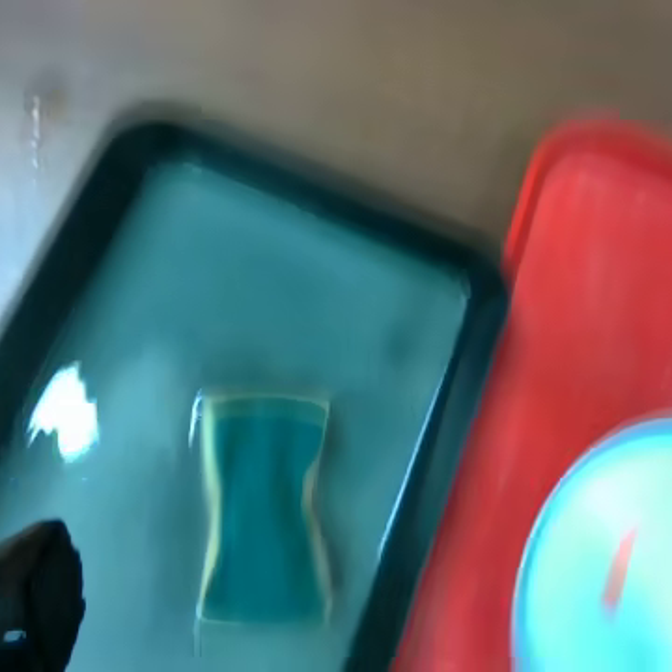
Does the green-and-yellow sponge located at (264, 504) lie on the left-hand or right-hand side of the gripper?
Left.

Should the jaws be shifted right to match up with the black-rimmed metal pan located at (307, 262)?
Nope.

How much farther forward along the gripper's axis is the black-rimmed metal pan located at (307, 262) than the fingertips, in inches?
8.2 inches.

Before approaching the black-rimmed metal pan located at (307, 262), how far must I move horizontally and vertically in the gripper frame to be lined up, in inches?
1.4 inches left, 1.0 inches down.

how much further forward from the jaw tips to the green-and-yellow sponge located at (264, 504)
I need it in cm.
13.2 centimeters.

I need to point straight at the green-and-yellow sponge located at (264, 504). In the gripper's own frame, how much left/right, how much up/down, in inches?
2.0 inches left, 4.2 inches down.

